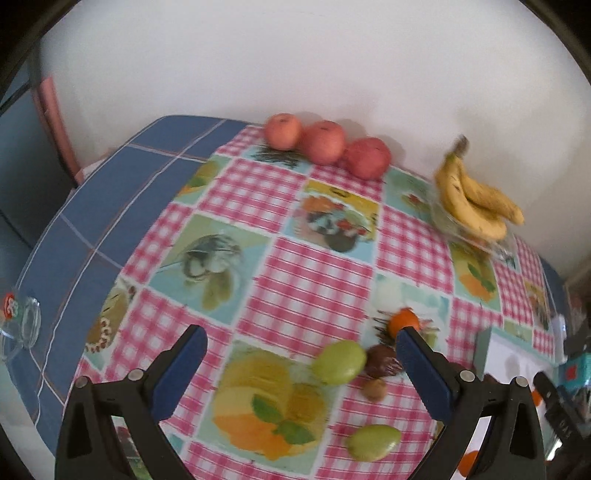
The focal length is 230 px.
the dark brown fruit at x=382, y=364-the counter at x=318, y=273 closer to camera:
the dark brown fruit
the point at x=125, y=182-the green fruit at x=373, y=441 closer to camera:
the green fruit at x=373, y=441
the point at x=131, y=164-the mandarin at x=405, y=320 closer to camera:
the mandarin at x=405, y=320
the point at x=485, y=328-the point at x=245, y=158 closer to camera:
the point at x=485, y=328
